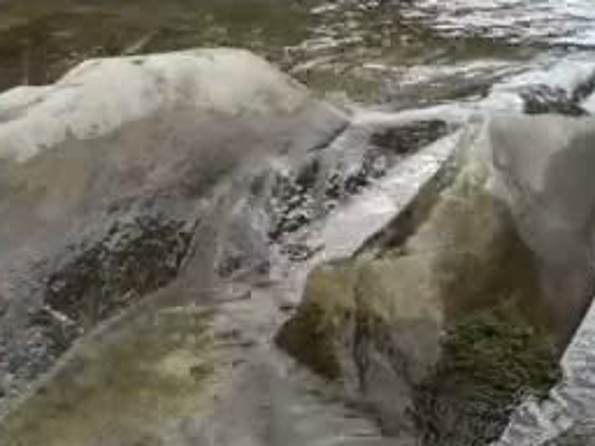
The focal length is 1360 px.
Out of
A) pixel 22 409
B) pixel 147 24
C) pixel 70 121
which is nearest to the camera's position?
pixel 22 409

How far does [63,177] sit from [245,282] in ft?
2.65

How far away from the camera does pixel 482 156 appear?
5.10 metres

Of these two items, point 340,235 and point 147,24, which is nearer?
point 340,235

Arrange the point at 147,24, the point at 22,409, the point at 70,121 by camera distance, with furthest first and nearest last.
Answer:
the point at 147,24 > the point at 70,121 > the point at 22,409

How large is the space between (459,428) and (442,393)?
4.8 inches

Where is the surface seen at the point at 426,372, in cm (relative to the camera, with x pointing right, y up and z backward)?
(41, -48, -444)

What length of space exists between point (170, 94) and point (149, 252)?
0.76 metres

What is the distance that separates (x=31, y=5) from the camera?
396 inches

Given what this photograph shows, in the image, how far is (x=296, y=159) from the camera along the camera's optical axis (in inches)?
230

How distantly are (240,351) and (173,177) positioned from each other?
0.96 meters

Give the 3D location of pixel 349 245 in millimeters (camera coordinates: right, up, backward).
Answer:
(209, -88, -5528)

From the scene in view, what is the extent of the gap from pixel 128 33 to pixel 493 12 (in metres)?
2.56

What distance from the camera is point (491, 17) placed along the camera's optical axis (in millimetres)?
9509

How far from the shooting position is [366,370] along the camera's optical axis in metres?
4.50

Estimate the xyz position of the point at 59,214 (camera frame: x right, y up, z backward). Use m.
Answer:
(-0.89, 0.03, -5.00)

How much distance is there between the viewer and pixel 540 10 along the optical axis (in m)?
9.72

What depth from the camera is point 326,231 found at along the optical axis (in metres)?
5.65

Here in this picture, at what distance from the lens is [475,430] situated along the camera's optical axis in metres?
4.42

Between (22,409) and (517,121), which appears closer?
(22,409)

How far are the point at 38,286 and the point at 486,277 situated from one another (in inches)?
62.0

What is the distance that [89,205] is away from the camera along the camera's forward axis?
200 inches

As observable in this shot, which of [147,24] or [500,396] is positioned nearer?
[500,396]
